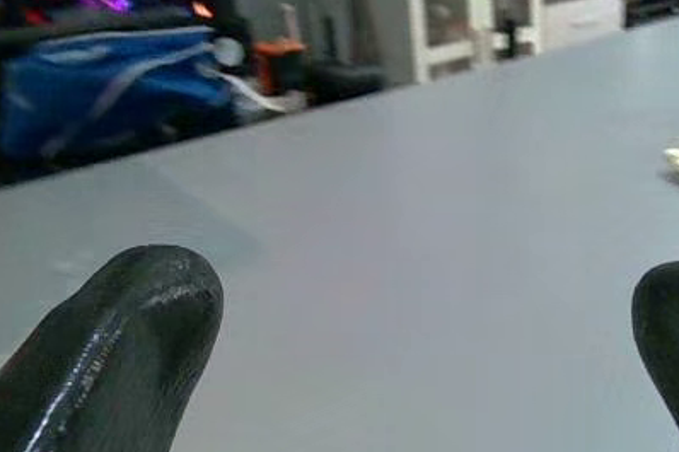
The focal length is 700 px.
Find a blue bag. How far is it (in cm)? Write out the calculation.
Pixel: (81, 94)
Edges: (2, 105), (218, 75)
Apparent size = √((218 - 2)² + (105 - 75)²) = 218 px
Actual size ≈ 26.6 cm
Distance from the camera = focal length · actual size / apparent size = 700 · 26.6 / 218 = 85.4 cm
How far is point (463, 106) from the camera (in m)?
0.834
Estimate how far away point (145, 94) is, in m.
0.876
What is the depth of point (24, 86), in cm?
85.1
